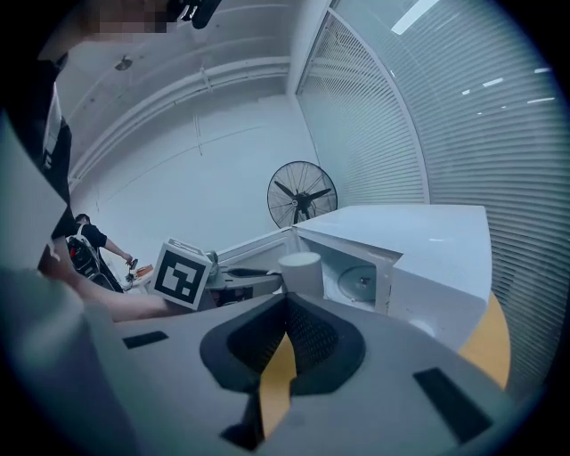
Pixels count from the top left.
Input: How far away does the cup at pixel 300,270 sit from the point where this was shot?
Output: 21.9 cm or so.
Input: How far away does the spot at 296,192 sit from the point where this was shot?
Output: 133.5 cm or so.
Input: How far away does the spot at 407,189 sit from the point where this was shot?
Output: 56.1 cm or so.
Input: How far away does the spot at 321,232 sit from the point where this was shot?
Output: 29.5 cm or so.
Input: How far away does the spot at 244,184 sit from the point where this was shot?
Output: 156.9 cm or so.
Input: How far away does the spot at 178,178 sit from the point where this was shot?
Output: 144.2 cm or so.
